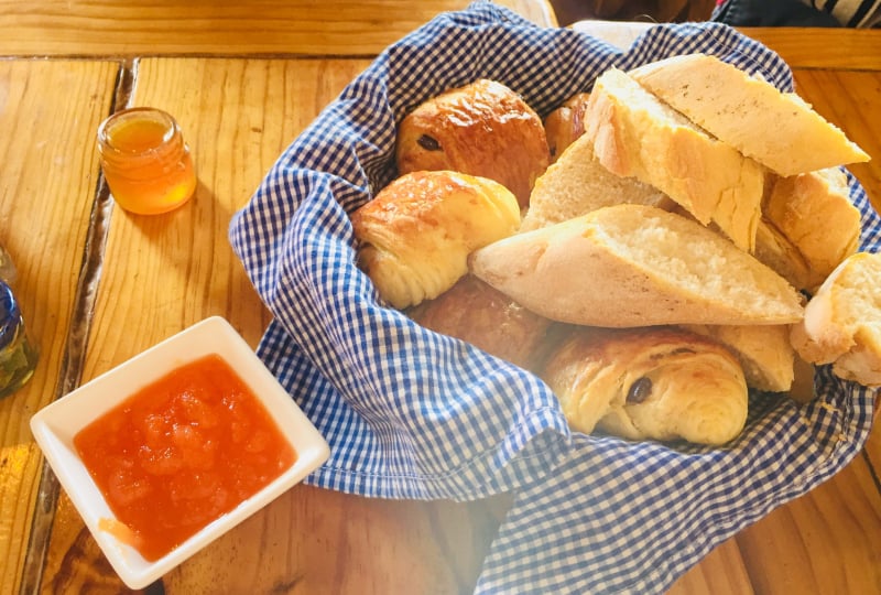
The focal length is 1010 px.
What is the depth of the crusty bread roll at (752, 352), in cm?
38.4
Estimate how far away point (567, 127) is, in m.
0.497
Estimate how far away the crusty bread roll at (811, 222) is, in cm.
39.9
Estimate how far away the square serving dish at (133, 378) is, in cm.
38.8
